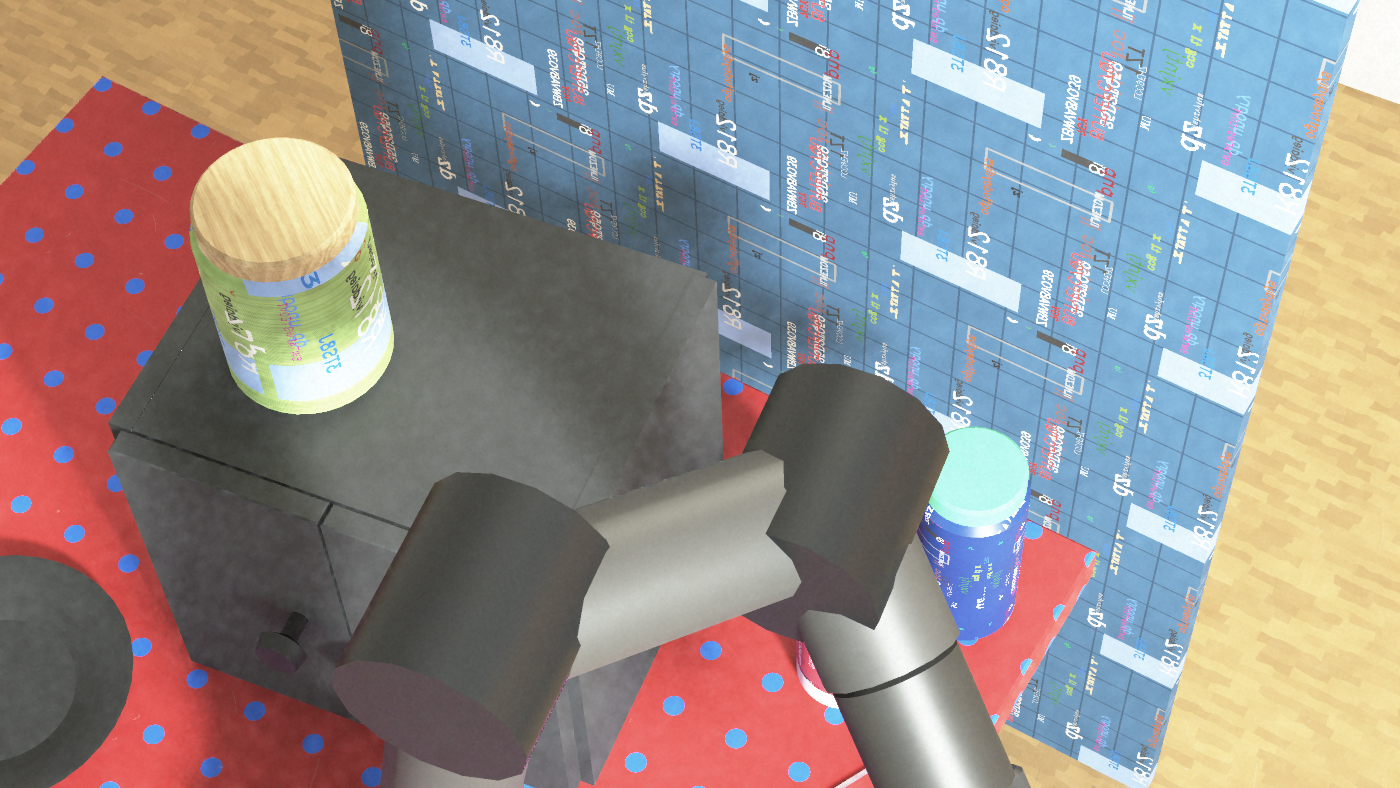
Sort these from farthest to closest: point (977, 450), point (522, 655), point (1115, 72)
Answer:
point (1115, 72), point (977, 450), point (522, 655)

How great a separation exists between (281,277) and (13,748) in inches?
15.76

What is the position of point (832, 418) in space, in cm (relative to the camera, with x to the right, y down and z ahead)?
(5.2, 1.0, 103.3)

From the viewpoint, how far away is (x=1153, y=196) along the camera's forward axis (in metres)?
1.647

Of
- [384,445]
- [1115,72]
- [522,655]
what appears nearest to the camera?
[522,655]

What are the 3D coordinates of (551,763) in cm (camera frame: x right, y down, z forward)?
(-8.0, 20.0, 141.2)

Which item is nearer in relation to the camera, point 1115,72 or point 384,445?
point 384,445

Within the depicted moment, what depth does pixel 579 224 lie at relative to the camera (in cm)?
205.3

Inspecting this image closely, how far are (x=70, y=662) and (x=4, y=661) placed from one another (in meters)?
0.038

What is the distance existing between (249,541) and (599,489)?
0.615ft

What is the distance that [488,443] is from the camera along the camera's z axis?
4.298 ft

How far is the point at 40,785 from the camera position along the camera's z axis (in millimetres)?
1443

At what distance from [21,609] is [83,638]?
0.147 ft

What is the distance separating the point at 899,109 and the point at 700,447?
1.234 feet

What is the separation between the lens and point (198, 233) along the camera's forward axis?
4.038 ft

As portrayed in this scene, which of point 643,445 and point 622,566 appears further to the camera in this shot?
point 643,445

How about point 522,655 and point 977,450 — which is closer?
point 522,655

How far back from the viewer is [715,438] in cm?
147.0

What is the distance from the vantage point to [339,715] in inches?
58.16

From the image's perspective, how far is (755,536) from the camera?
3.286 ft

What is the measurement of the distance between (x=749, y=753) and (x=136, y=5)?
161.6 centimetres

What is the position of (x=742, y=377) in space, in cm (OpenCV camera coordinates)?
(3.4, -1.3, 209.6)

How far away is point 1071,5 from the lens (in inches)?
61.18
